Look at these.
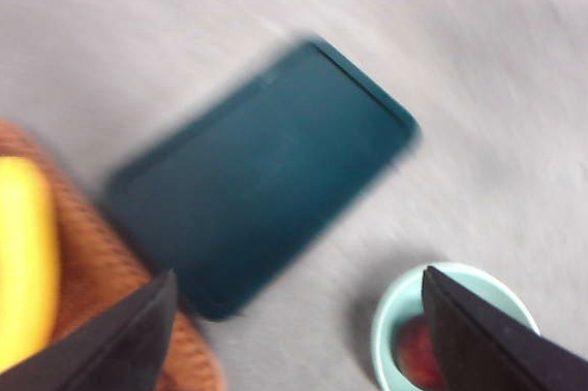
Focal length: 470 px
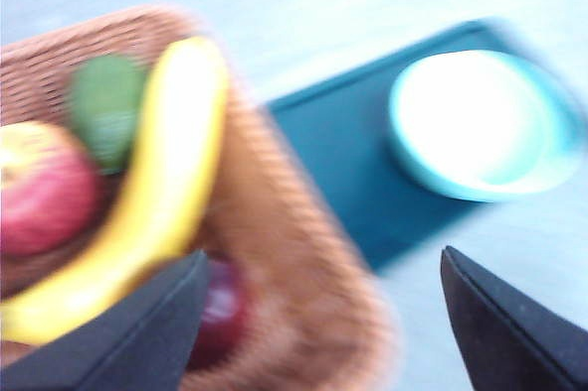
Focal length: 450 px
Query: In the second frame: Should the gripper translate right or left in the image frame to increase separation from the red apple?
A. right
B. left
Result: A
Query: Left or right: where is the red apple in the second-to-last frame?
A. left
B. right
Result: B
